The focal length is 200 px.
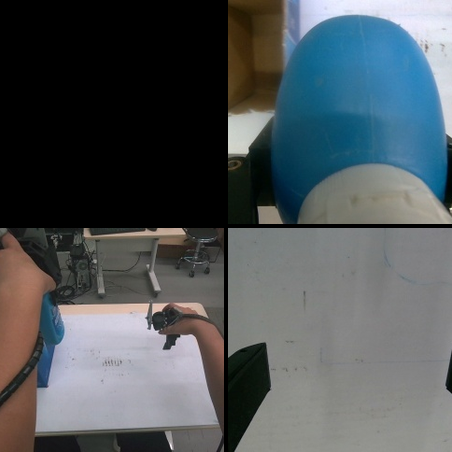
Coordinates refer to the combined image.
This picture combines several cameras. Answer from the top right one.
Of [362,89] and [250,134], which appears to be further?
[250,134]

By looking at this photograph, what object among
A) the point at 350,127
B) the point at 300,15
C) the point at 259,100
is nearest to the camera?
the point at 350,127

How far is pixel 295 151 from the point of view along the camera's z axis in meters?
0.066

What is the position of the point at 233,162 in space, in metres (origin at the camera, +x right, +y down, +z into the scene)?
(-0.039, 0.019, 0.071)

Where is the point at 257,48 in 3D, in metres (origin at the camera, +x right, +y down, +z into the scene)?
(-0.167, -0.129, 0.398)

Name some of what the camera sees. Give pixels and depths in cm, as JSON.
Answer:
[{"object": "blue plastic bottle", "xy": [360, 93], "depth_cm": 6.6}]

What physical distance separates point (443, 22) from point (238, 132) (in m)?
0.491

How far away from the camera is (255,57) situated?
1.319 ft

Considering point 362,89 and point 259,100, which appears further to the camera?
point 259,100

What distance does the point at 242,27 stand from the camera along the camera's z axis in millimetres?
341

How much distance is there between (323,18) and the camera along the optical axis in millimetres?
396

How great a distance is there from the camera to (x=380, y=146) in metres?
0.062

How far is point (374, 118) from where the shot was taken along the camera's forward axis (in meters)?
0.064

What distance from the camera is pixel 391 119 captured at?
6.5 centimetres

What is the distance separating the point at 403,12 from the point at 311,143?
421 millimetres

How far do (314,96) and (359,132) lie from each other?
1.9cm

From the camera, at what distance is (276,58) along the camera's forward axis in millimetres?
408
